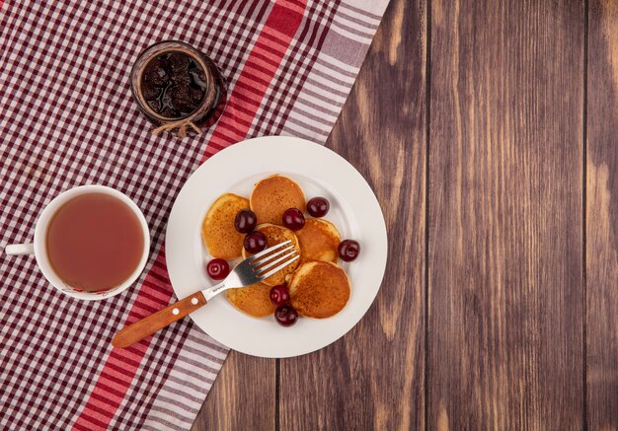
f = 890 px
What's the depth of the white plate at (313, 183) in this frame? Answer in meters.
Close to 0.868 meters.
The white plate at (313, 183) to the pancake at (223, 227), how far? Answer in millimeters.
~97 millimeters
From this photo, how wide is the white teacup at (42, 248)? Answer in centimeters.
Maybe 10.2 centimeters.
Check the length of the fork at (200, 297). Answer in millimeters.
Roughly 197 millimeters at its longest.
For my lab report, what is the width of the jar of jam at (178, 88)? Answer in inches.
3.1 inches
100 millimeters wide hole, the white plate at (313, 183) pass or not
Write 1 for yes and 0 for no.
0
